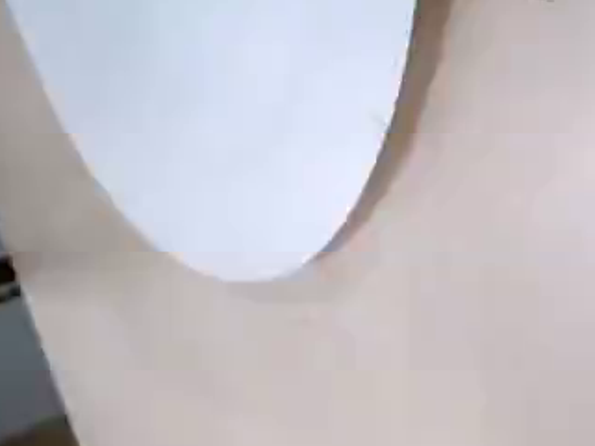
<question>Camera-to-spot at (477, 143) range?
A) 85.0 centimetres
B) 11.5 centimetres
C) 22.3 centimetres
D) 43.6 centimetres</question>
<answer>B) 11.5 centimetres</answer>
<question>How far away from the viewer does the spot at (527, 184) sit?
A) 3.1 centimetres
B) 11.0 centimetres
C) 5.8 centimetres
D) 20.7 centimetres</question>
<answer>B) 11.0 centimetres</answer>
<question>Let me check the distance from the spot at (477, 143) to the spot at (592, 293).
A) 3.2 centimetres
B) 5.4 centimetres</question>
<answer>A) 3.2 centimetres</answer>
<question>How far is the spot at (527, 184) located from the spot at (508, 367)?
A) 3.6 centimetres
B) 1.8 centimetres</question>
<answer>A) 3.6 centimetres</answer>
<question>Estimate the true distance between the spot at (460, 171) and the spot at (440, 185).</question>
<answer>0.5 centimetres</answer>
<question>The spot at (508, 367) is how far from the camera?
A) 12.1 centimetres
B) 25.0 centimetres</question>
<answer>A) 12.1 centimetres</answer>
<question>How far is the spot at (532, 263) from me, looking through this camera?
A) 5.3 centimetres
B) 11.2 centimetres</question>
<answer>B) 11.2 centimetres</answer>
